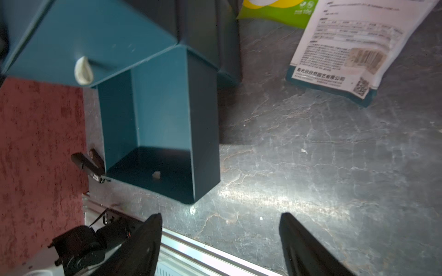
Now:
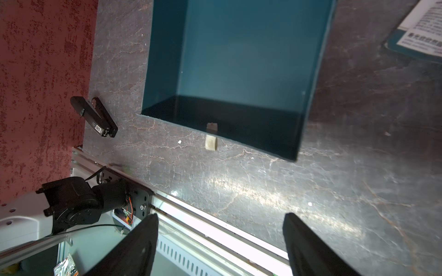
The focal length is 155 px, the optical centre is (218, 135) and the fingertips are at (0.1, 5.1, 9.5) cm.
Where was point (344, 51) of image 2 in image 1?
[259, 86]
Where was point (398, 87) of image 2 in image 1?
[302, 111]
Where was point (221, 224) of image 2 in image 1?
[201, 245]
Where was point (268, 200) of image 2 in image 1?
[231, 219]
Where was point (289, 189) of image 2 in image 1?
[244, 208]
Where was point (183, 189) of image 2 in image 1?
[168, 219]
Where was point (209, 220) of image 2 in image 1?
[192, 244]
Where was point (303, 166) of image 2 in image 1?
[250, 186]
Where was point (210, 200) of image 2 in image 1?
[190, 225]
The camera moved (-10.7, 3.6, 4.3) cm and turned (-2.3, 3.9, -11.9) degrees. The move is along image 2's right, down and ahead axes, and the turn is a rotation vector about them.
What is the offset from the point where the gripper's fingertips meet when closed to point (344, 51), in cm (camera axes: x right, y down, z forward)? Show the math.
Match in image 1: (259, 86)
Lens distortion: small
Corrected for the turn = (259, 86) rotated by (2.3, -3.9, 11.9) degrees = (258, 88)
Shift in x = 258 - 344 = -86 px
Pixels from centre = 258 - 218 = 40 px
Depth = (focal length * move right - pixels from centre * move ahead) / shift = (155 * (-10.7) - 40 * 4.3) / (-86) = (-1658.5 - 172) / (-86) = -1830.5 / (-86) = 21.3 cm
Right of the camera: about 17.4 cm
Down from the camera: about -10.8 cm
Offset = (right, down, depth) - fingertips = (17.4, -10.8, 21.3) - (0.1, 5.1, 9.5) = (17.3, -15.9, 11.8) cm
If I closed now, would that point be between the fingertips? no
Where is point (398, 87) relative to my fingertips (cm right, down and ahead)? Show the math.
Match in image 1: (302, 111)
Lens distortion: small
Corrected for the turn = (302, 111) rotated by (2.3, -3.9, 11.9) degrees = (293, 122)
Shift in x = 293 - 398 = -105 px
Pixels from centre = 293 - 218 = 75 px
Depth = (focal length * move right - pixels from centre * move ahead) / shift = (155 * (-10.7) - 75 * 4.3) / (-105) = (-1658.5 - 322.5) / (-105) = -1981 / (-105) = 18.9 cm
Right of the camera: about 22.1 cm
Down from the camera: about -5.4 cm
Offset = (right, down, depth) - fingertips = (22.1, -5.4, 18.9) - (0.1, 5.1, 9.5) = (22.0, -10.5, 9.4) cm
If I closed now, would that point be between the fingertips? no
